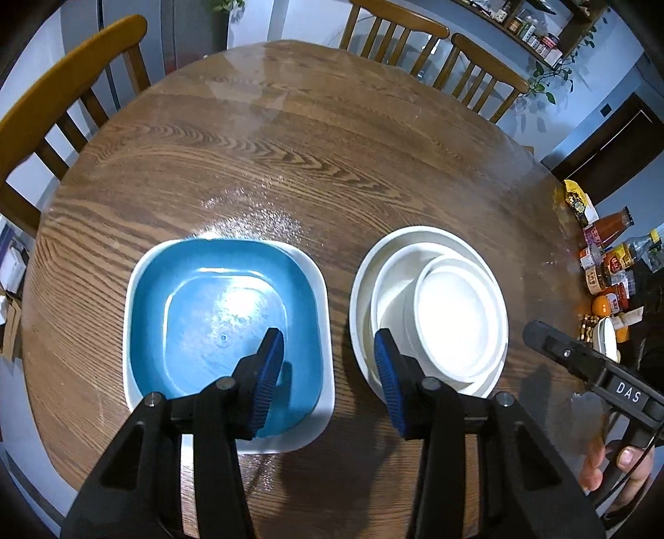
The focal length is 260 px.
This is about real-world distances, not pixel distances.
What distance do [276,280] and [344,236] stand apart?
0.082m

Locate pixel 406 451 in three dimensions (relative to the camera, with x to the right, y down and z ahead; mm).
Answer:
(62, 153, 170)

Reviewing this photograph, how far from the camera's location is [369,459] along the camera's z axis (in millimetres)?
161

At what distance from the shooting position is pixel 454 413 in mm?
62

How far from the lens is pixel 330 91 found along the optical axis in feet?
1.045

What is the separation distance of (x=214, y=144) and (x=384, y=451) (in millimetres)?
337

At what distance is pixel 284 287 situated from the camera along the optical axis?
171 millimetres

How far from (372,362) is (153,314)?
149 mm

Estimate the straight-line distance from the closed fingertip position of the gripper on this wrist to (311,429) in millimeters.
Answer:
67

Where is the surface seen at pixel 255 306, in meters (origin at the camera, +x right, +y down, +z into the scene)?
(-0.054, 0.025, 0.170)

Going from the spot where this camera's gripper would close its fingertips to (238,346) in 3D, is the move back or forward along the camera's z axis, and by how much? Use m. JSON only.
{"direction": "forward", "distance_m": 0.028}

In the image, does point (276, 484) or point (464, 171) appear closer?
point (276, 484)

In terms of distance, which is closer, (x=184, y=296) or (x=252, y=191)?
(x=184, y=296)

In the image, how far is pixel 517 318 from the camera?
0.254 m

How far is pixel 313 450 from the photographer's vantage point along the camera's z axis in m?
0.155

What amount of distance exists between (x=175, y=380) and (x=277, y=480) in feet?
0.344

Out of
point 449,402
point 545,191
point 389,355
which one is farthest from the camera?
point 545,191

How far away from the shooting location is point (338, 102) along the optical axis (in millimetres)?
308

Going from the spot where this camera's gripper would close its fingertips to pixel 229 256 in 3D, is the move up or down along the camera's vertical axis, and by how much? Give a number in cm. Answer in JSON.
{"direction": "up", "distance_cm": 4.5}

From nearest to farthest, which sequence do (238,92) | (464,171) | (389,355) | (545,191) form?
(389,355) → (238,92) → (464,171) → (545,191)

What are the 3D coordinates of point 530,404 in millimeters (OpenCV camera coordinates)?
(253, 170, 217)

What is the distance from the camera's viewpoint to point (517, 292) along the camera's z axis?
26.9cm

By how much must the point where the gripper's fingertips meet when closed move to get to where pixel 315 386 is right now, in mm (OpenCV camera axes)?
(-11, 37, 17)

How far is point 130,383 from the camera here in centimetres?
11.0

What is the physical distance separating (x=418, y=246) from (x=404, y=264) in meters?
0.019

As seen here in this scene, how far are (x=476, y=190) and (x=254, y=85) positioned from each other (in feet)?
1.186

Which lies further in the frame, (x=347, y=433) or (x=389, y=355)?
(x=347, y=433)
